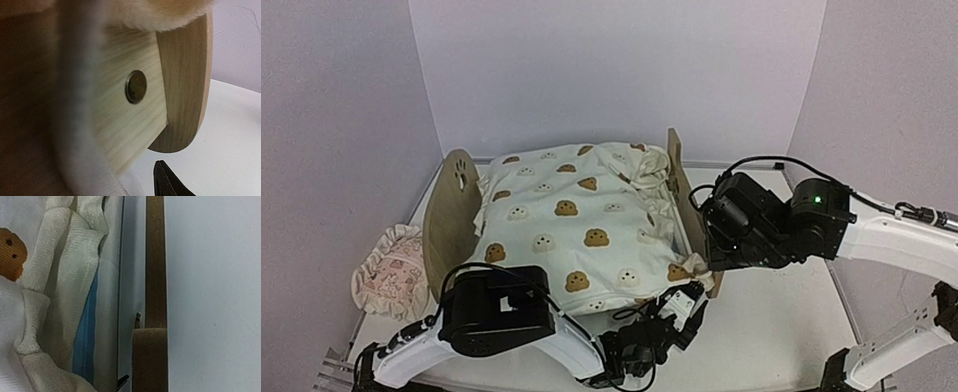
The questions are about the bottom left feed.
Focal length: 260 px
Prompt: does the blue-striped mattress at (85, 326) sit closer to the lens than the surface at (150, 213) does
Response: no

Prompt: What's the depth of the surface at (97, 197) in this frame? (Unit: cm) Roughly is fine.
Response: 21 cm

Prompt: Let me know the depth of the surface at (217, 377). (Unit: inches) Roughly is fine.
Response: 11 in

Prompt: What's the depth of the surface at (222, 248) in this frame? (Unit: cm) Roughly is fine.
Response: 35 cm

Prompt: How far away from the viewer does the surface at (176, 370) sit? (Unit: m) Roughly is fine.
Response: 0.30 m

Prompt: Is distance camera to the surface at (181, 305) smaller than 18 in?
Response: yes

